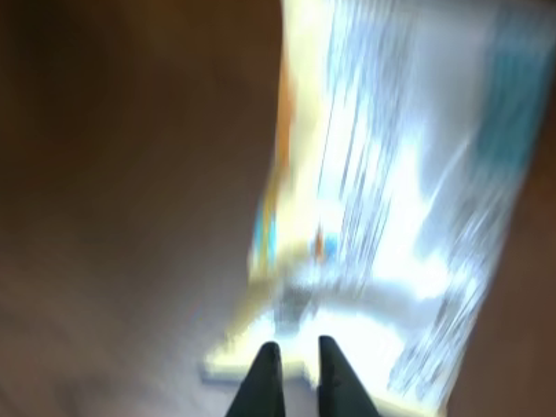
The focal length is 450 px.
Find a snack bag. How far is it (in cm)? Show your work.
Location: (420, 55)
Endpoints: (274, 164), (506, 222)
Size in the image = sqrt((506 - 274)**2 + (222 - 164)**2) = 239 px
Real size ~ 12.8 cm
Depth = focal length * real size / size in the image = 450 * 12.8 / 239 = 24.1 cm
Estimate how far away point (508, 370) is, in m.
0.24
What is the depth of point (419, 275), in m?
0.24
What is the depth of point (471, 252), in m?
0.24
